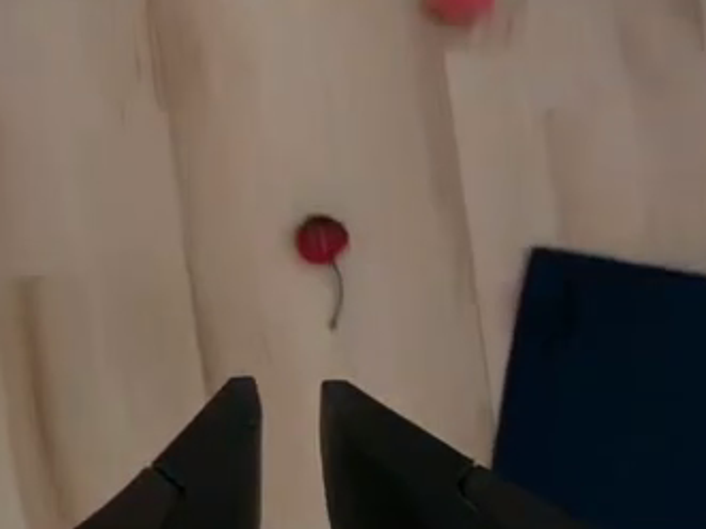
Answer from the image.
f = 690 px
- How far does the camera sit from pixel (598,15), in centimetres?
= 38.0
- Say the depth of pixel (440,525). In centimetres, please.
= 6.4
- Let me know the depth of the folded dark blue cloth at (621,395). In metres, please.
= 0.360
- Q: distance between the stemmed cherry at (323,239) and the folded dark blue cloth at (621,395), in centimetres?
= 16.7
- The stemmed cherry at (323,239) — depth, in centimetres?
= 31.9
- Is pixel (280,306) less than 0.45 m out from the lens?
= Yep.
